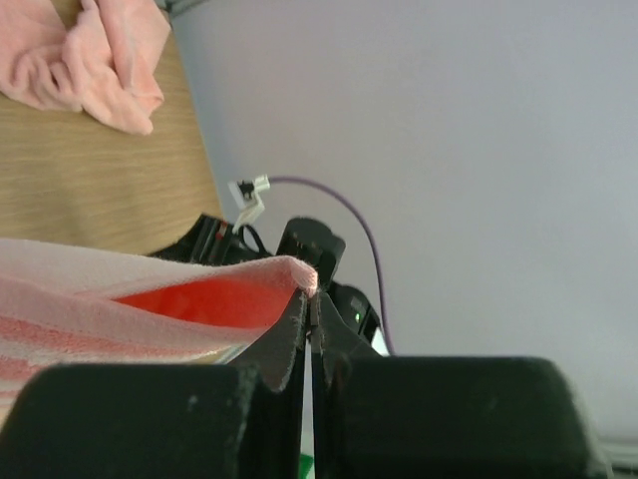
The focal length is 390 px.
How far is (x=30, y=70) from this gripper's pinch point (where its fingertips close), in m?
0.570

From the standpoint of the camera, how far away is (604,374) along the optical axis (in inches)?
26.53

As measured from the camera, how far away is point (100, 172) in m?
0.612

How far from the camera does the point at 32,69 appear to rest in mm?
506

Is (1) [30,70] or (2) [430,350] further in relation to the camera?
(2) [430,350]

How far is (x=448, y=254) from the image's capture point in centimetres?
73.0

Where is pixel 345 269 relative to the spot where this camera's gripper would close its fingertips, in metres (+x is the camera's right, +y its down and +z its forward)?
(0.057, 0.041, 0.679)

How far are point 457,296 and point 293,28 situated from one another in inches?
23.58

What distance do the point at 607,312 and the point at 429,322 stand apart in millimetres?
298

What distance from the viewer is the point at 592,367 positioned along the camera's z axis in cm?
67.9

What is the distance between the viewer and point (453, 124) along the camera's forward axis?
67.1cm

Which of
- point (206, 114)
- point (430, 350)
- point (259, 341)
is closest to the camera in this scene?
point (259, 341)

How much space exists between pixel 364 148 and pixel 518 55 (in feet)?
0.950

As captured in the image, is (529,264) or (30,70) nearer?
(30,70)

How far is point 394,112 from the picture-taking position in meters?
0.706

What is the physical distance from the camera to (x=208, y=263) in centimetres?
44.1

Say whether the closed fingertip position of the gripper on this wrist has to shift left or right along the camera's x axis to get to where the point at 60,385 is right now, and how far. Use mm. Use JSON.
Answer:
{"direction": "left", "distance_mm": 18}

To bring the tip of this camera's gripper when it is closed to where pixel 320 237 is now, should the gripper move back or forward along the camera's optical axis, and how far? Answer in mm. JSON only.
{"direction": "forward", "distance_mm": 276}

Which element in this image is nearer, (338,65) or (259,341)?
(259,341)

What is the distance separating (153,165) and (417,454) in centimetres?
76.2

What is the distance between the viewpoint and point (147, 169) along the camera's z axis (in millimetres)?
695

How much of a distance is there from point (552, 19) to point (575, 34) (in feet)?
0.132

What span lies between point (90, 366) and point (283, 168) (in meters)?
0.810

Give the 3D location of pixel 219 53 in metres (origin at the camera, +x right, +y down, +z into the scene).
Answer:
(-0.209, -0.392, 0.811)

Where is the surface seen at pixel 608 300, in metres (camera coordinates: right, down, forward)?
(0.480, 0.098, 0.643)

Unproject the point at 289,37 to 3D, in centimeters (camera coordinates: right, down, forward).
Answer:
(-5.8, -39.3, 74.8)

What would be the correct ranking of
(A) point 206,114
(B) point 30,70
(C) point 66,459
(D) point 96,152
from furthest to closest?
(A) point 206,114 > (D) point 96,152 > (B) point 30,70 > (C) point 66,459
